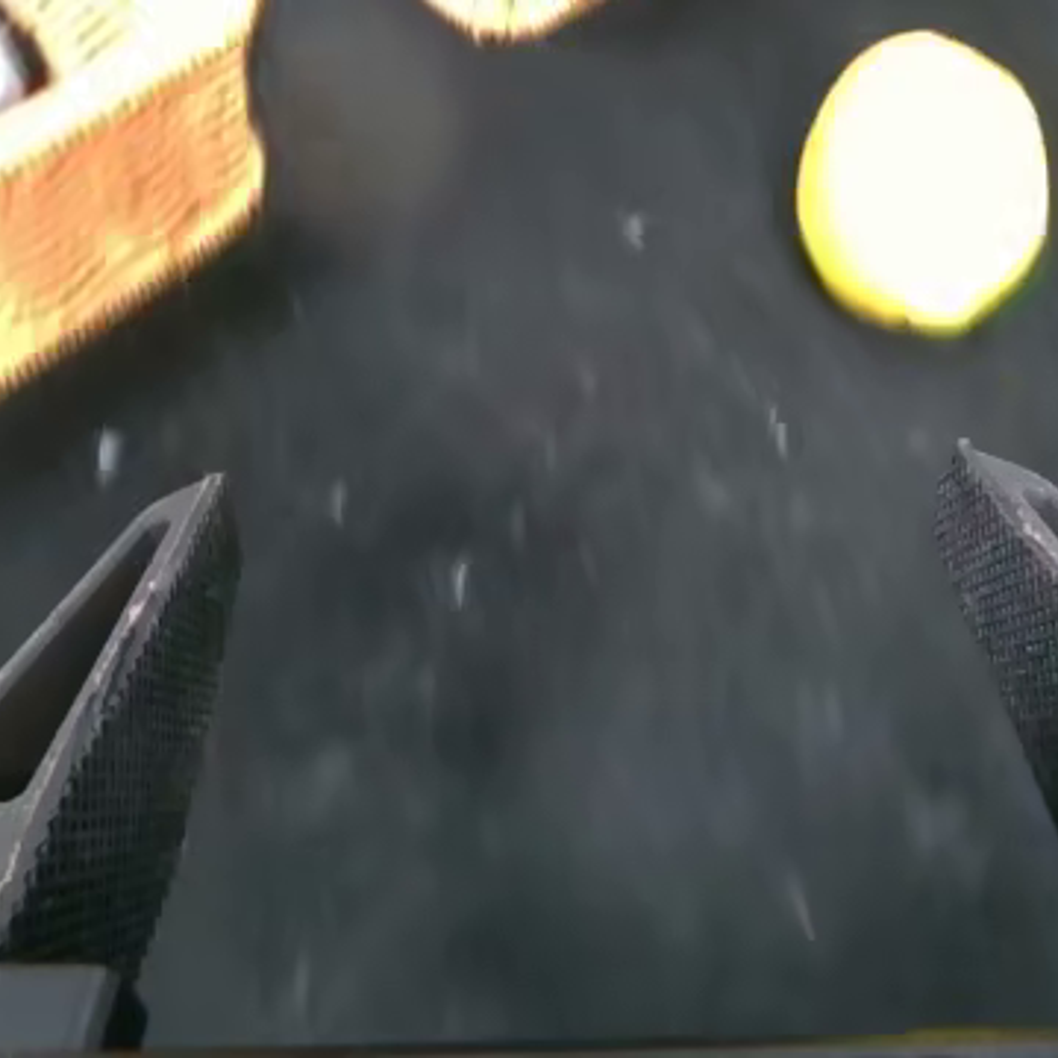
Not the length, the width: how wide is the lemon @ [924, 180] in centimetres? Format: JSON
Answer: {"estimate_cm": 7}
